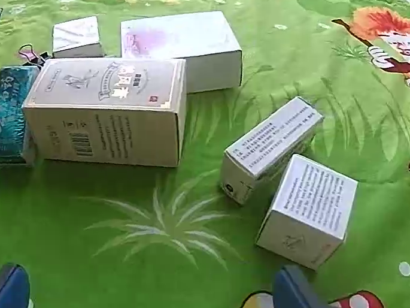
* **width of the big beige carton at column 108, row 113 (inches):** 2.7
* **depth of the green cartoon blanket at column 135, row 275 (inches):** 7.9
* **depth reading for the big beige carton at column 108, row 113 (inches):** 8.3
